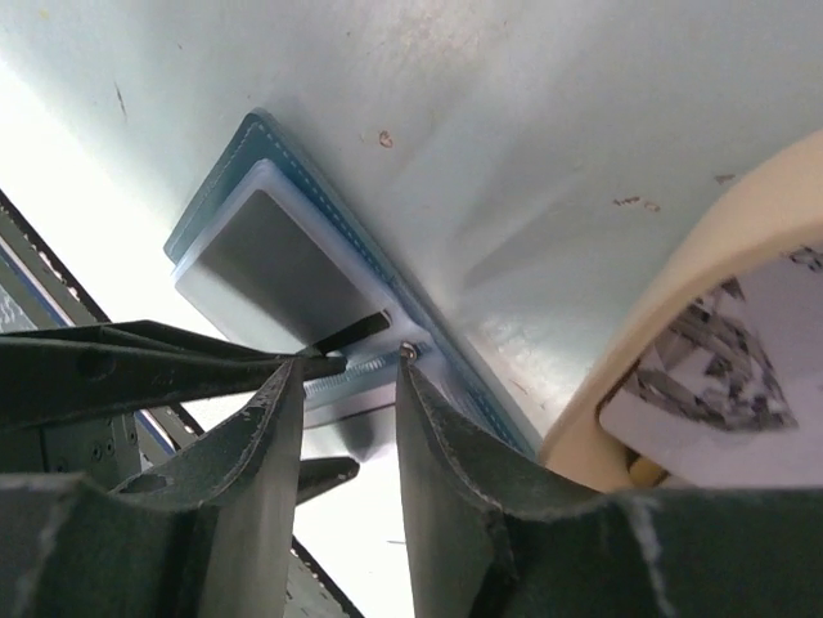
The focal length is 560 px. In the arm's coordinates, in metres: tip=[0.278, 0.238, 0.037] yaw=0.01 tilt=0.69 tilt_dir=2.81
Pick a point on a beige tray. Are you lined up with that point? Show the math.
Beige tray: pixel (817, 193)
Going straight down, the gripper lands at: (387, 336)
Offset right in the picture ≈ 0.073 m
Offset up in the picture ≈ 0.080 m
Picture right, in the arm's axes = (cos(yaw), sin(yaw)) = (cos(0.01), sin(0.01)) = (1.000, 0.010)
Picture up, in the arm's axes = (-sin(yaw), cos(yaw)) = (-0.010, 1.000)
Move = offset right × picture right + offset up × picture up = 0.073 × (1.000, 0.010) + 0.080 × (-0.010, 1.000) = (0.072, 0.081) m
Target = tip + move = (0.278, 0.238) + (0.072, 0.081) = (0.350, 0.319) m
Length of the move = √(0.072² + 0.081²) = 0.108 m
Lined up (within 0.02 m)? 0.108 ≥ 0.02, so no
